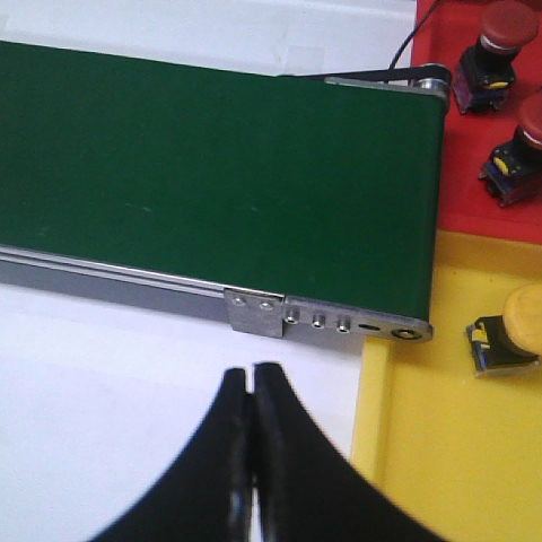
Input: Which is farther from the tips of the gripper's fingers, the yellow button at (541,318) or the yellow tray at (504,457)?
Output: the yellow tray
Input: in the photo, does the metal bracket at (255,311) have to go down or up to get to the yellow tray at (504,457)?
Output: down
Input: Which direction, right or left, would a robot push the metal bracket to get it to the yellow button?
Output: right
